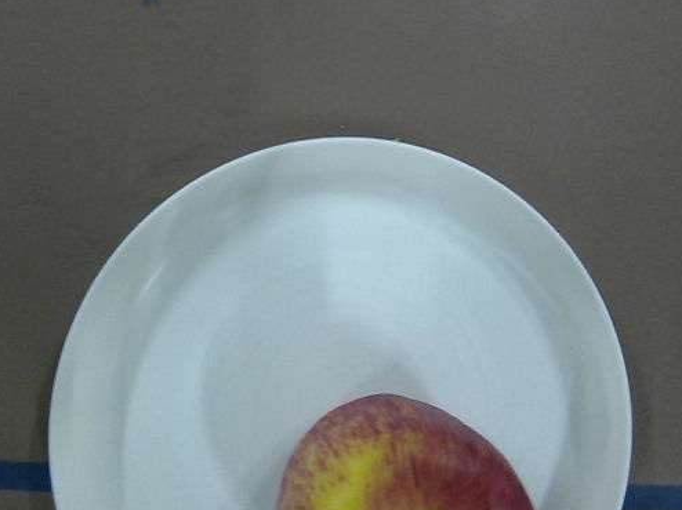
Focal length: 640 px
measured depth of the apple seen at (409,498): 18 cm
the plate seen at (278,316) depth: 22 cm
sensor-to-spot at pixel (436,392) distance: 22 cm
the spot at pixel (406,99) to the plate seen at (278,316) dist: 9 cm
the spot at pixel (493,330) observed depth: 22 cm
